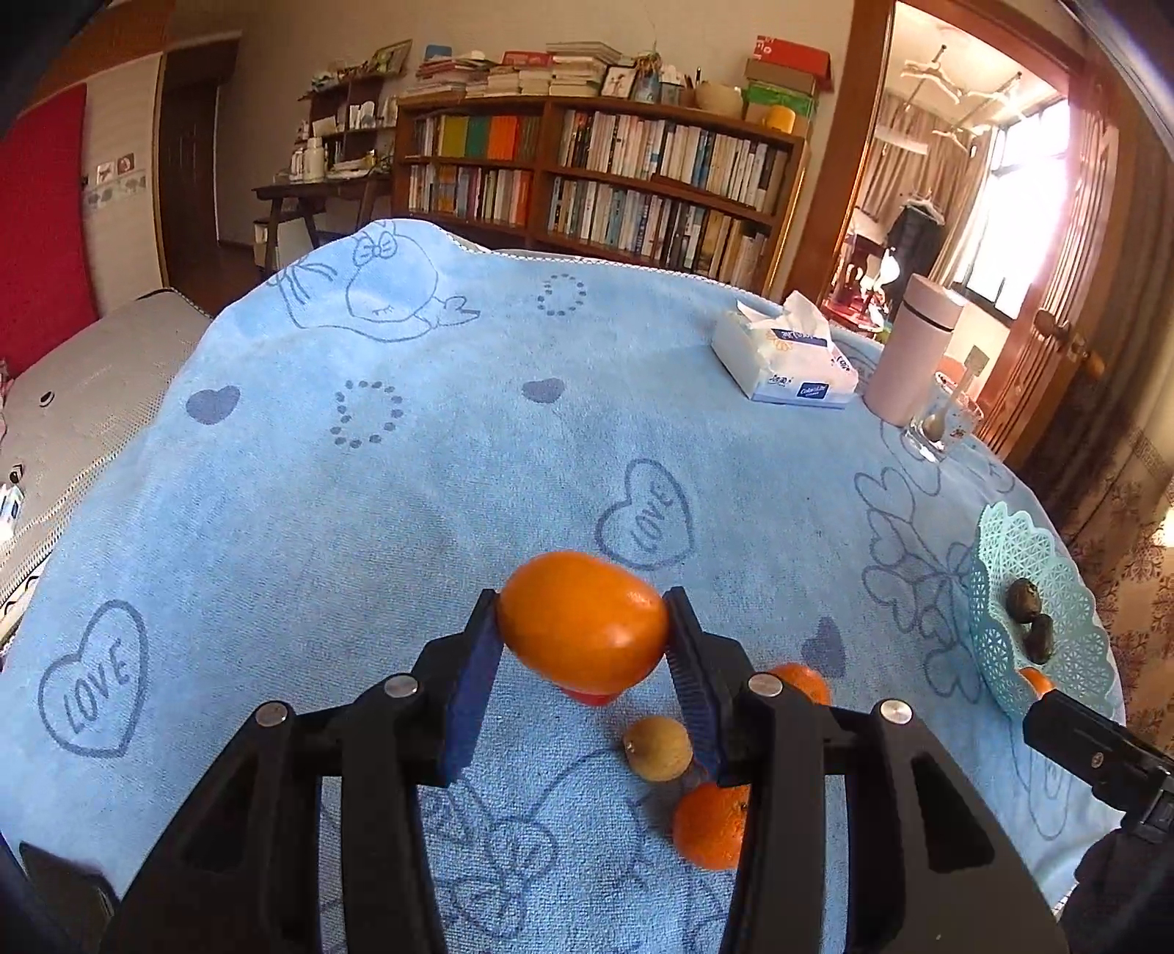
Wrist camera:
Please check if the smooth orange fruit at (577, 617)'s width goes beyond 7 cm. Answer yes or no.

No

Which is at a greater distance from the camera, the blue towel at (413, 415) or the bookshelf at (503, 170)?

The bookshelf

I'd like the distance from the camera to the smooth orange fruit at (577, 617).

~9.8 cm

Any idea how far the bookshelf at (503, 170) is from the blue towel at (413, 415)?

~160.0 cm

